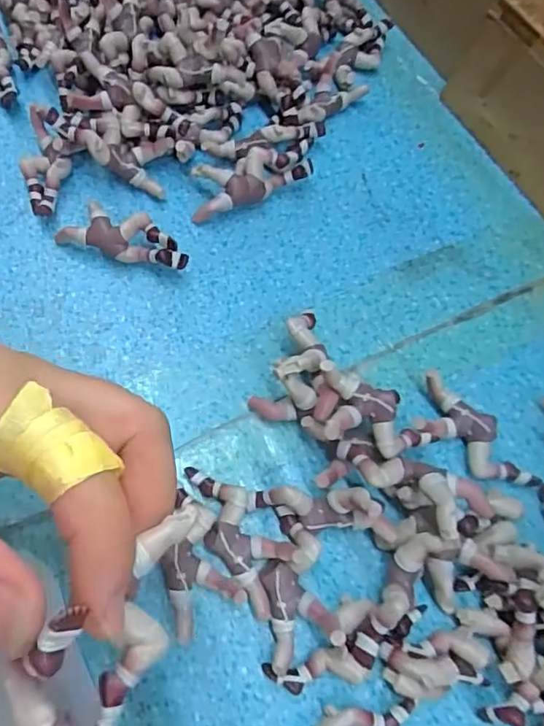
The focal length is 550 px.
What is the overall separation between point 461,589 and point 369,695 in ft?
0.172

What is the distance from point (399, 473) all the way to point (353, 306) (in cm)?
8.7

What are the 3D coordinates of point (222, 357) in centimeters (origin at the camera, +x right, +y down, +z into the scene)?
(-2.5, -0.2, 24.8)

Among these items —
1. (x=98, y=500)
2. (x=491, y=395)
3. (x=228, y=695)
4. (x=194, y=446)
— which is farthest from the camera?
(x=491, y=395)

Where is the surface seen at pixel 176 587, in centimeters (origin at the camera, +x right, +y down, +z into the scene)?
(-3.7, 8.3, 19.9)

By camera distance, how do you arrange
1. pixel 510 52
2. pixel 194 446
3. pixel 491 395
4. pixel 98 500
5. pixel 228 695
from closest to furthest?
pixel 98 500, pixel 228 695, pixel 194 446, pixel 491 395, pixel 510 52

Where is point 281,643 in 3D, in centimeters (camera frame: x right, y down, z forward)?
(0.1, 10.1, 20.0)

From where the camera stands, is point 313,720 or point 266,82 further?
point 266,82

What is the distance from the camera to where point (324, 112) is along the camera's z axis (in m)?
0.302

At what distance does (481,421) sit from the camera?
0.244m

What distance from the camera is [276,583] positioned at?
20.5 centimetres

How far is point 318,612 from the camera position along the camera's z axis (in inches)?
7.92

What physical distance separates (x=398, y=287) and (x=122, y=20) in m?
0.195

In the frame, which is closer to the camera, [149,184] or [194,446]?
[194,446]

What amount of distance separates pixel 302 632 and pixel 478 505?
80mm

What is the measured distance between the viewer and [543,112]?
0.937ft

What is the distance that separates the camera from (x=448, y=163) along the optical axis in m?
0.310

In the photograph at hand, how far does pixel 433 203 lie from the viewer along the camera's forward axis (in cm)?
29.8

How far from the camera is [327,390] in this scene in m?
0.222

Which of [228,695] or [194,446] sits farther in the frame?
[194,446]

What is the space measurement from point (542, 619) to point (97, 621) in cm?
17.6

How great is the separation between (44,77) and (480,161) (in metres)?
0.249

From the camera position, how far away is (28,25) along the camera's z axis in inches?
11.55
